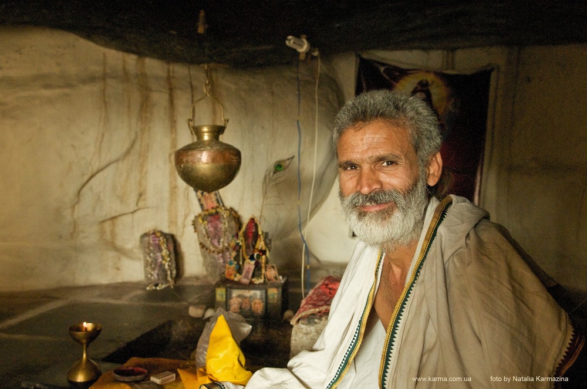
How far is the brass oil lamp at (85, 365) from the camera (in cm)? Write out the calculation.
Edge pixels: (86, 321), (83, 387)
Physical size ≈ 34.2 cm
Size in pixels = √((86 - 83)² + (387 - 321)²) = 66 px
Focal length ≈ 430 px
Distance = focal length · physical size / size in pixels = 430 · 34.2 / 66 = 222.8 cm
